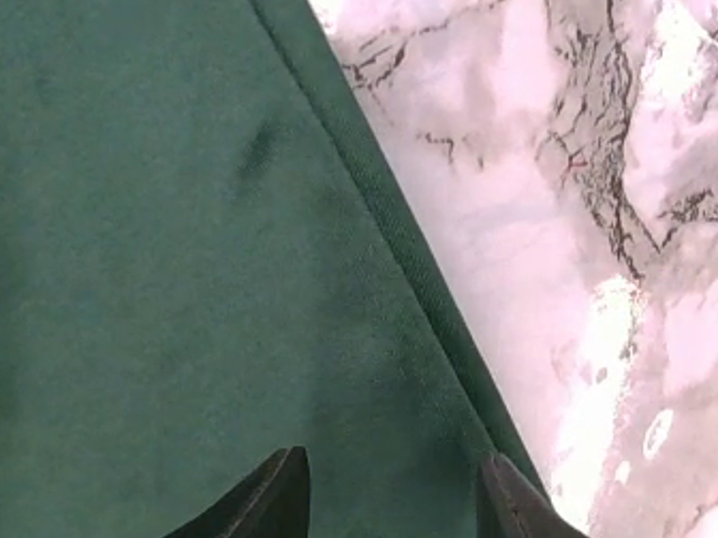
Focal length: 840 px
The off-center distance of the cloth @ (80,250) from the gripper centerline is 6.4 cm to the left.
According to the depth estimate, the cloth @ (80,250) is 17.3 cm from the camera.
